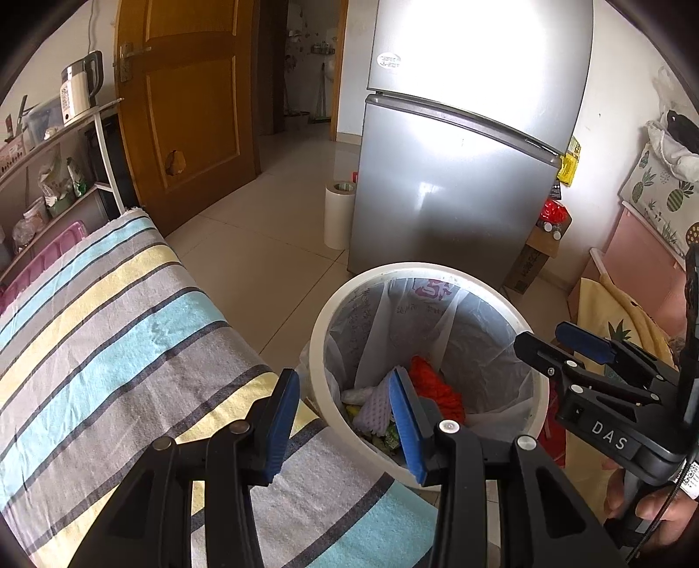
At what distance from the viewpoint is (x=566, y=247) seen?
0.922 m

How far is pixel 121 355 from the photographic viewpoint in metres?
0.150

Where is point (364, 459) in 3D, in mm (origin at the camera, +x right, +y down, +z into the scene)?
(10, 89, 136)

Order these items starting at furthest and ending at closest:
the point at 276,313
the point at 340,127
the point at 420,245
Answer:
the point at 340,127, the point at 276,313, the point at 420,245

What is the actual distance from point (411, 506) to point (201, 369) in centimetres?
15.5

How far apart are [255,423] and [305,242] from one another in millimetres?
1064

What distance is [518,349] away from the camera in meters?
0.148

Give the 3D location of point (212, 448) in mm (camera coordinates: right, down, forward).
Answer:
(-39, 41, 63)

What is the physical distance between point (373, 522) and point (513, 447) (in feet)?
0.297

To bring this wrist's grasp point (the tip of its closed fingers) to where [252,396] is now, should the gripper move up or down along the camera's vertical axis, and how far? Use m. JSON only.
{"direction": "down", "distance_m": 0.021}

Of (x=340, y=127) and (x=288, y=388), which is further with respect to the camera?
(x=340, y=127)

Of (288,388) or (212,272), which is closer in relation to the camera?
(288,388)

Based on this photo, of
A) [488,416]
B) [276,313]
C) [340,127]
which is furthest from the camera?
[340,127]

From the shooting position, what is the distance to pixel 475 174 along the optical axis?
50.8 cm

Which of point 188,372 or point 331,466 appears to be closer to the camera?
point 331,466

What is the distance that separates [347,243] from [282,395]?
0.991 m

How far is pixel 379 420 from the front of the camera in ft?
1.012

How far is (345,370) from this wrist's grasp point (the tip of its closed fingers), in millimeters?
218

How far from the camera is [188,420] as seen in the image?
0.434ft

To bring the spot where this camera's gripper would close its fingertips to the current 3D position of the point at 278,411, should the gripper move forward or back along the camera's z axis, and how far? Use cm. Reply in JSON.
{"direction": "back", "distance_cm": 4.4}

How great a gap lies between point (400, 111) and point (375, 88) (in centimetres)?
8.7

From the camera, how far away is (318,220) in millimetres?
1212

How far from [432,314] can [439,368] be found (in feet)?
0.329

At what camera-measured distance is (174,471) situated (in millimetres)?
55

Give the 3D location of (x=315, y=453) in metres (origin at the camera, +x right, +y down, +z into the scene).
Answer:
(-0.017, 0.081, 0.131)

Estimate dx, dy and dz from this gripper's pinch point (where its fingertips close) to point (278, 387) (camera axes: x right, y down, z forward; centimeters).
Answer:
(-2.7, -0.2, -2.9)

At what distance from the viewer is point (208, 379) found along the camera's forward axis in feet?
0.500
